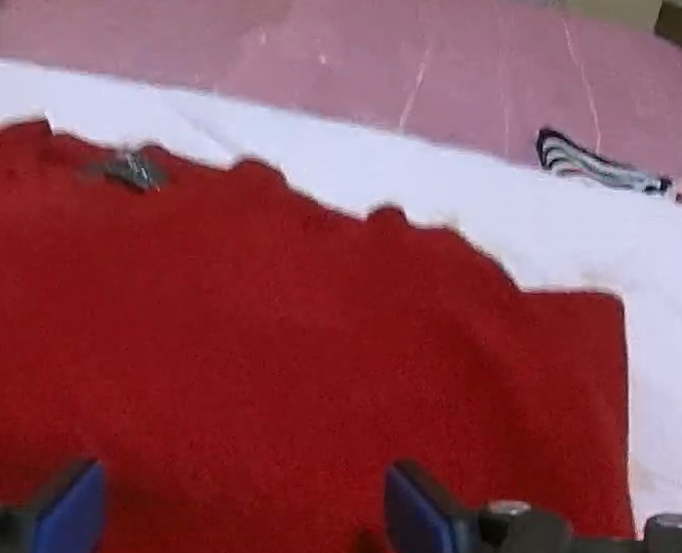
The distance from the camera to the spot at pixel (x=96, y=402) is 192 millimetres.
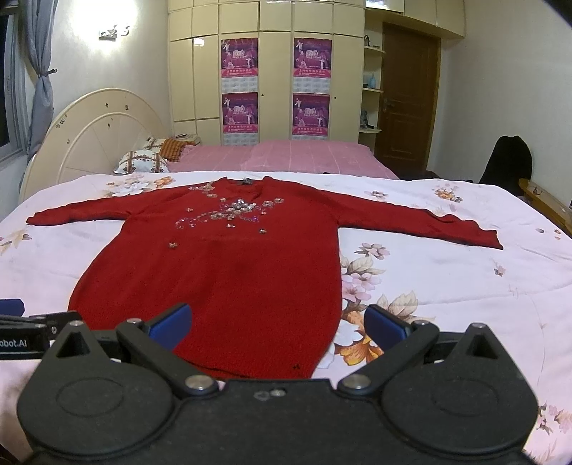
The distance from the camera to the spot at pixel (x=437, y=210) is 570 millimetres.
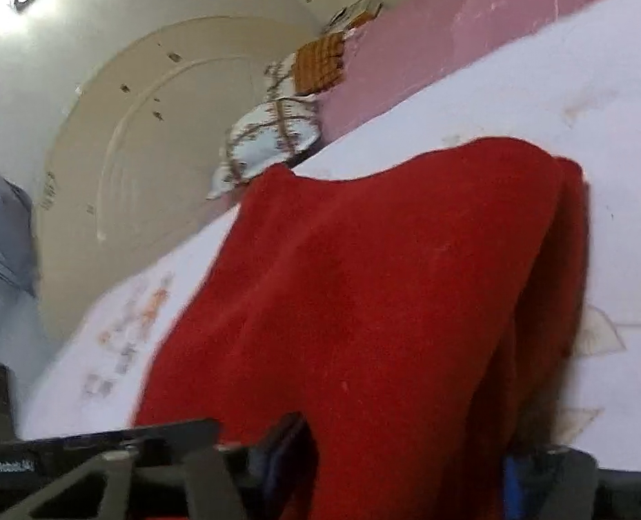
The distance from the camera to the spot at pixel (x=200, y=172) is 1742 millimetres.
